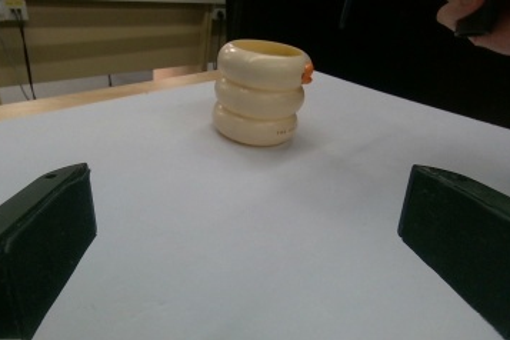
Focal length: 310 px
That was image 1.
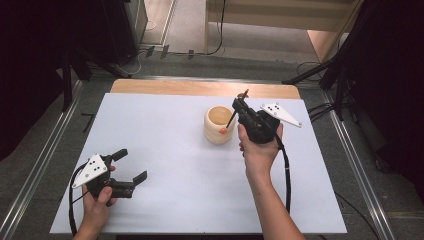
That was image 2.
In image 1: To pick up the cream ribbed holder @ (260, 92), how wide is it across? 9.8 cm
